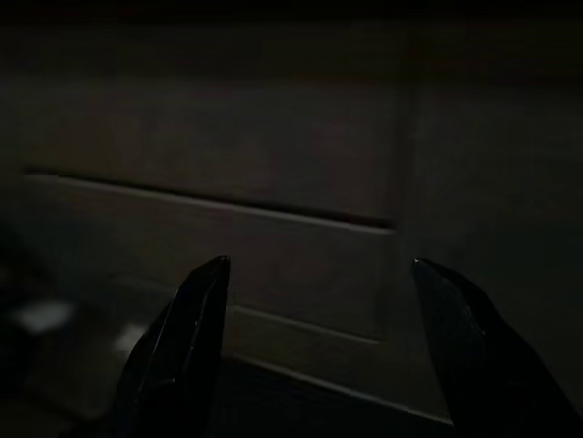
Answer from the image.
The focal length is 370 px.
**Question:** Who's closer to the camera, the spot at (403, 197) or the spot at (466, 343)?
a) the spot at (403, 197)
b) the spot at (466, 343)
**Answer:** b

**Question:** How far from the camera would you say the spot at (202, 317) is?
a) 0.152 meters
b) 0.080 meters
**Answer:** b

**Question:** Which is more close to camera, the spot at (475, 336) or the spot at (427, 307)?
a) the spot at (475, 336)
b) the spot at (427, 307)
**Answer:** a

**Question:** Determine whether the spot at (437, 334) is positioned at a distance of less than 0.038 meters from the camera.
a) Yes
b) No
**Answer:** b

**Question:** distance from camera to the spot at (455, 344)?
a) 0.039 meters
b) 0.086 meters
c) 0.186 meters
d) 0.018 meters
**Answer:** b

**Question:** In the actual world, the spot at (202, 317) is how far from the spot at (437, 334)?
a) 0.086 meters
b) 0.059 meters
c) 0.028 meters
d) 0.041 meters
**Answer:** b

